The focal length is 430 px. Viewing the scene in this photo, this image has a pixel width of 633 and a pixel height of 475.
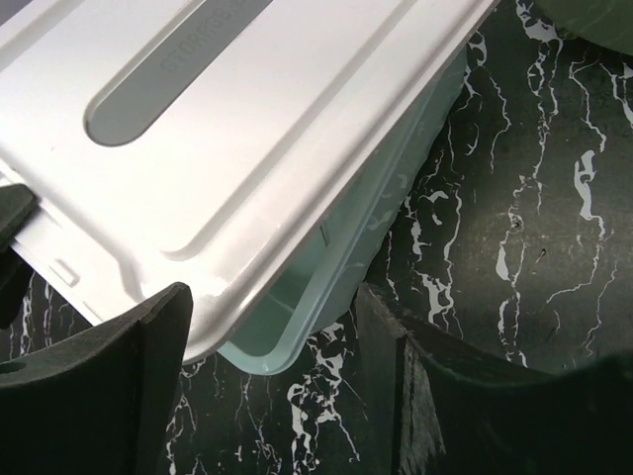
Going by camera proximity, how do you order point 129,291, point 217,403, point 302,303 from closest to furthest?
point 129,291 < point 302,303 < point 217,403

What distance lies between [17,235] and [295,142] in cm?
13.2

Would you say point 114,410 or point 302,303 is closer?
point 114,410

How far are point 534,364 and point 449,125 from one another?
0.207 m

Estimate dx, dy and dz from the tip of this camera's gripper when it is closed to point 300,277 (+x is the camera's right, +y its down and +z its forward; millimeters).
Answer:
(-1, 20, 270)

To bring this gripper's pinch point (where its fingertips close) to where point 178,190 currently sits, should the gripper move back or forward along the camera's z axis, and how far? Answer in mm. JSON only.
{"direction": "forward", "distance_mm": 35}

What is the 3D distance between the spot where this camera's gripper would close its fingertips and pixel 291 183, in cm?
5.4

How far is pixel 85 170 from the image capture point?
19.0 cm

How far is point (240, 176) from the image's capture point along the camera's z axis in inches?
7.22

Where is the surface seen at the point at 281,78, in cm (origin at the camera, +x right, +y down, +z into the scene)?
(-1.7, -7.4, 20.0)

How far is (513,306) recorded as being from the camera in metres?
0.347

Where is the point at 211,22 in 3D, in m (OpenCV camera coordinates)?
(-0.054, -0.110, 0.216)

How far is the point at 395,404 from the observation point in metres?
0.094

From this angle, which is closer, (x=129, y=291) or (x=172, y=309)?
(x=172, y=309)

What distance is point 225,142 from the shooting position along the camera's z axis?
0.190 meters

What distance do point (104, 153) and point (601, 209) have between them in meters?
0.338

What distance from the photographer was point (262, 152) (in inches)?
7.37

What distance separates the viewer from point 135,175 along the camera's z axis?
18.8 cm

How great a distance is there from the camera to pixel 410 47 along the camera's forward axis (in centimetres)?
19.7

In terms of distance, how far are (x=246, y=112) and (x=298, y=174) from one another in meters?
0.040

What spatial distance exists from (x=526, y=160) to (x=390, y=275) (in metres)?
0.146

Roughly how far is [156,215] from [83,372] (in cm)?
11.7

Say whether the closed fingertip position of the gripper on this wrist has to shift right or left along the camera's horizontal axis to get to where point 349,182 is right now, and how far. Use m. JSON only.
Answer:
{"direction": "right", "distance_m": 0.030}

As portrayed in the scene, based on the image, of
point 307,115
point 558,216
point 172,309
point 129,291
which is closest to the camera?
point 172,309

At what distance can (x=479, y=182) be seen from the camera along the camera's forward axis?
36.5 centimetres

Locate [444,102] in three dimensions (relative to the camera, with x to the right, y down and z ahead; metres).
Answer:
(0.105, -0.111, 0.358)

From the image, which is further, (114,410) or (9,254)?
(9,254)
